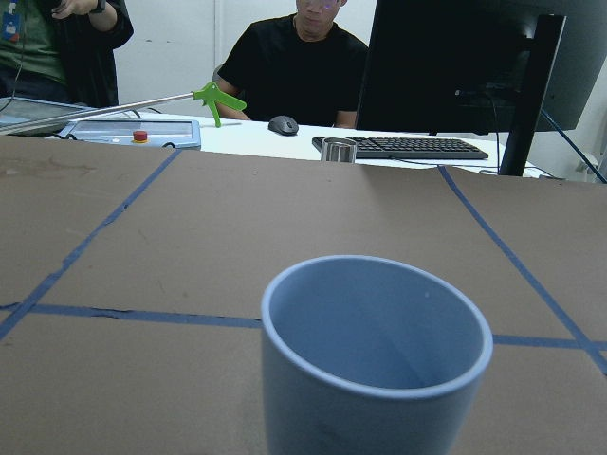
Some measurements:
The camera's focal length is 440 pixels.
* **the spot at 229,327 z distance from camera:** 303 millimeters
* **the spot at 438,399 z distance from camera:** 121 millimeters
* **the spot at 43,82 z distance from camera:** 1482 millimeters
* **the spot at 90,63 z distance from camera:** 1580 millimeters
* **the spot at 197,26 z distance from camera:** 2359 millimeters
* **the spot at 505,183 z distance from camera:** 651 millimeters
